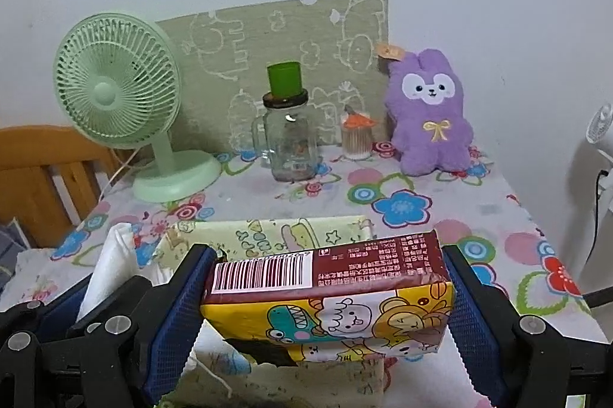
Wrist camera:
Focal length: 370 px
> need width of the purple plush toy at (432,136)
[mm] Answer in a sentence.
Edge to edge, the purple plush toy at (432,136) spans 119 mm.
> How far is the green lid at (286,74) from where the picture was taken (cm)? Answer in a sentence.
The distance from the camera to the green lid at (286,74) is 53.9 cm.
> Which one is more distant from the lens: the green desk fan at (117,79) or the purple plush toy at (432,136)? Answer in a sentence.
Ranking the green desk fan at (117,79) and the purple plush toy at (432,136) by depth, the farther comes out as the purple plush toy.
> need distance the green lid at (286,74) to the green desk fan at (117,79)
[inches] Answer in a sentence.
The actual distance between the green lid at (286,74) and the green desk fan at (117,79) is close to 9.8 in.
